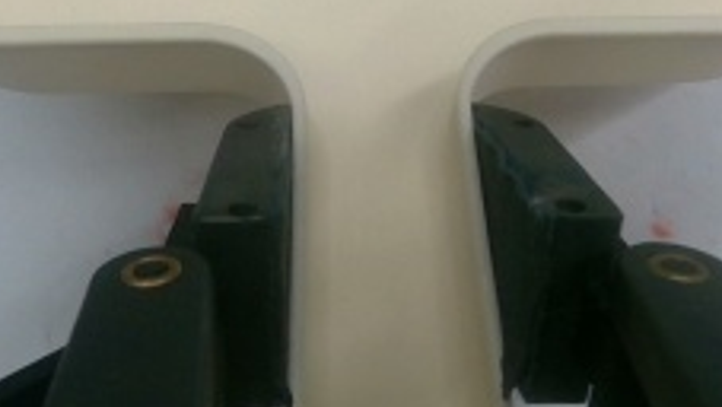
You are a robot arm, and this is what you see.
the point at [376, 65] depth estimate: 11.3 cm
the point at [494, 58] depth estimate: 9.9 cm
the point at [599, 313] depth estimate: 7.4 cm
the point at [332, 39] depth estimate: 11.6 cm
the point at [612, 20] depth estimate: 9.6 cm
